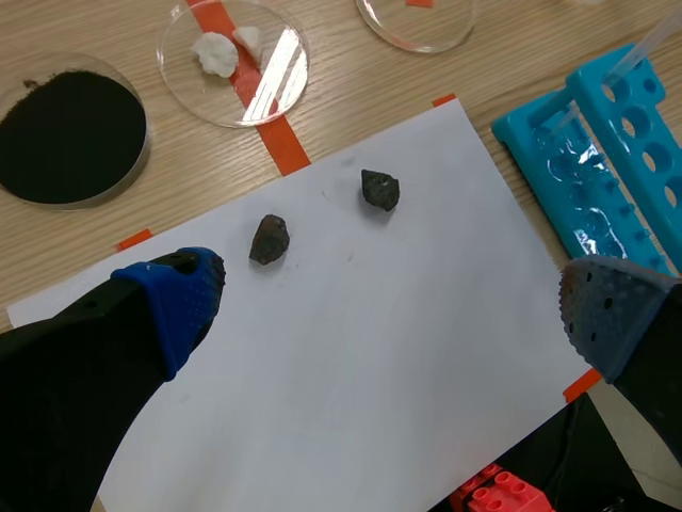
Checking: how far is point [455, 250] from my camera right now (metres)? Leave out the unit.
0.267
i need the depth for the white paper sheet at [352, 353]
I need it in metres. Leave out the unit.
0.243
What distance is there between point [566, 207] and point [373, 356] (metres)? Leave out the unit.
0.162
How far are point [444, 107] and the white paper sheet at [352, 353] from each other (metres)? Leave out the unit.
0.176
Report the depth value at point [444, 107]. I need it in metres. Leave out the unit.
0.285
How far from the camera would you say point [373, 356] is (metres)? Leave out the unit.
0.246
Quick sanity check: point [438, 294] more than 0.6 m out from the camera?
Nope
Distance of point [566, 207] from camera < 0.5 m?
Yep
